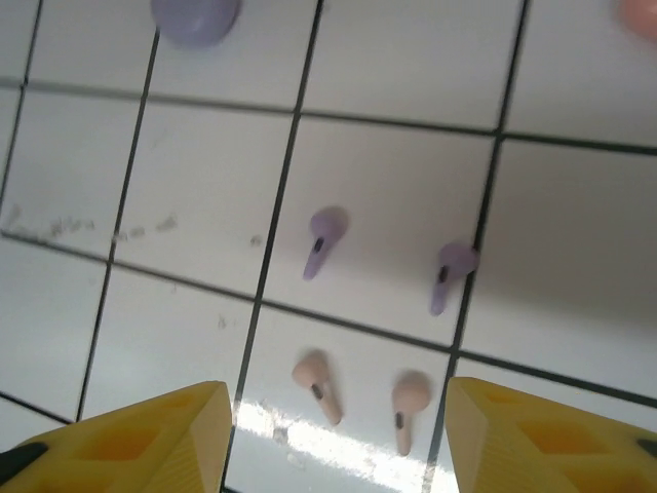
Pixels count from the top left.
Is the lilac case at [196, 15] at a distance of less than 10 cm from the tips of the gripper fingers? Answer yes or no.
No
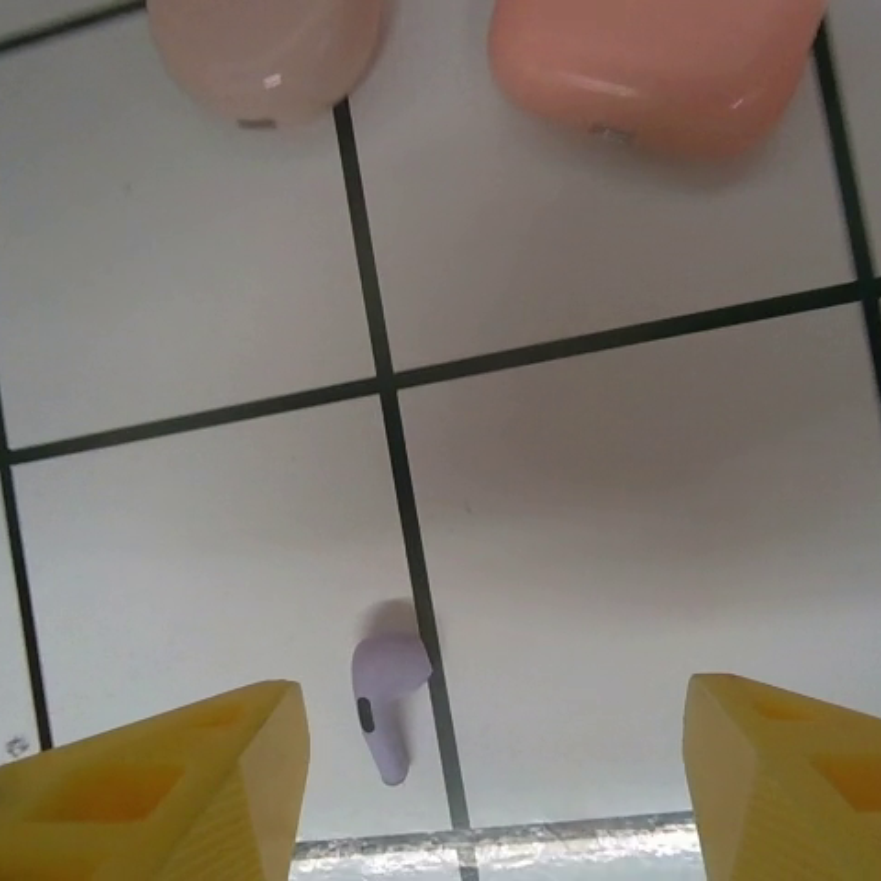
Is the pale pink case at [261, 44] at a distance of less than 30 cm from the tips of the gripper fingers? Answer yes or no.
Yes
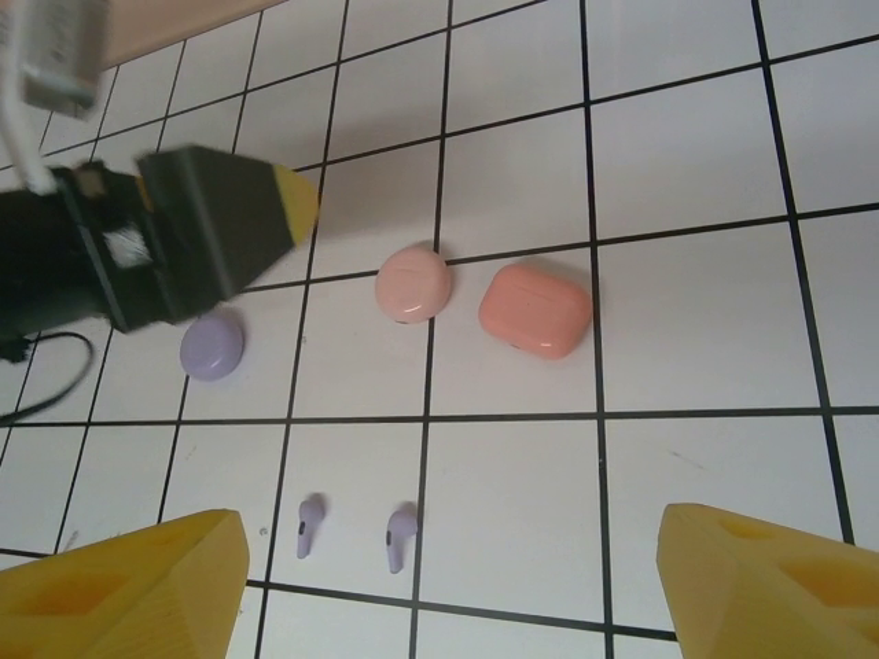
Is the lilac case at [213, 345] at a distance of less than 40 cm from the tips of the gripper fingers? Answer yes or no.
Yes
